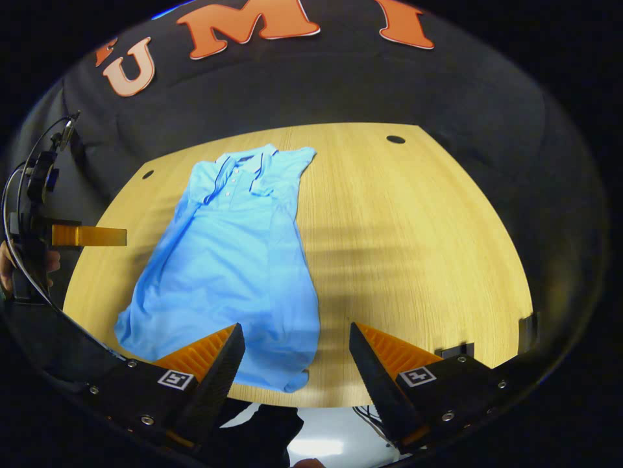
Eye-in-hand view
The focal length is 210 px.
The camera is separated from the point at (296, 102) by 50 centimetres.
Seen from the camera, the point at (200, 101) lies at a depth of 45 centimetres.
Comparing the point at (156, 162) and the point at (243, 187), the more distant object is the point at (156, 162).
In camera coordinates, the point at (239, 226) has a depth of 32 centimetres.
